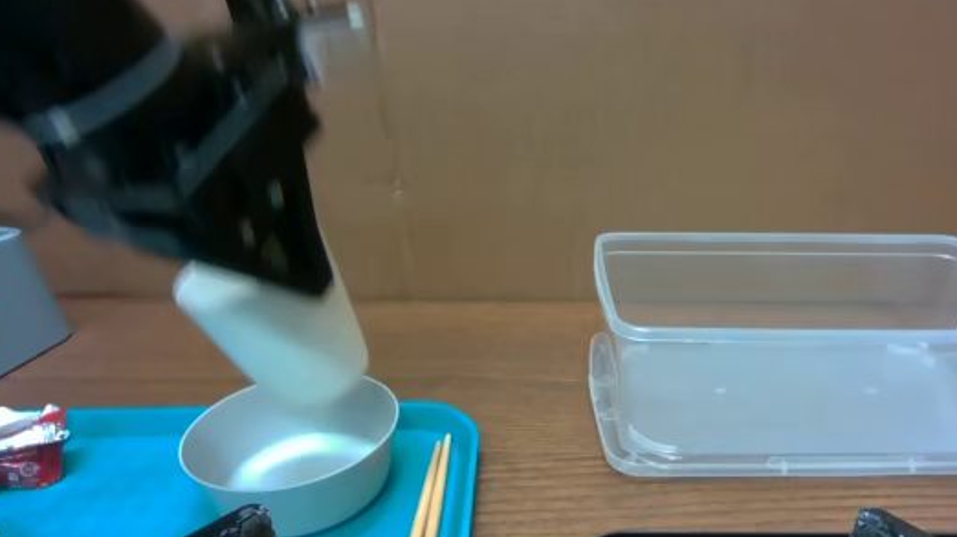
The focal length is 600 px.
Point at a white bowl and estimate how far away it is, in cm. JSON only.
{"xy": [281, 457], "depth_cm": 39.0}
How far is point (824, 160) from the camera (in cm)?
57.2
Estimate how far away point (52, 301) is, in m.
0.536
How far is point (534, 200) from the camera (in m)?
0.592
